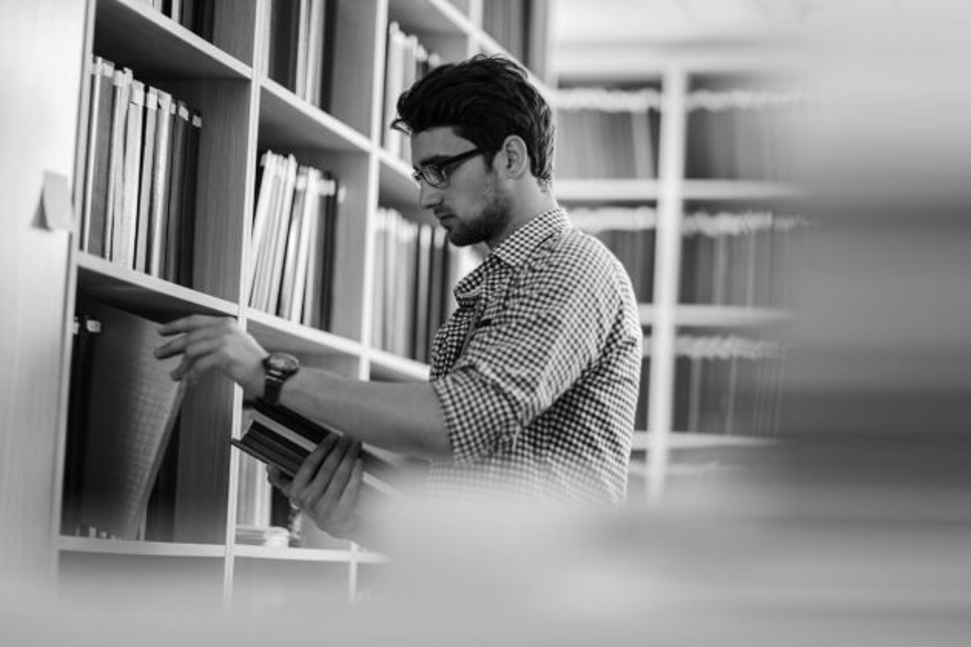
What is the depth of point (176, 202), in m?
3.421
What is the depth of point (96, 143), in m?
3.154
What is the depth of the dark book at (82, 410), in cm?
311.8
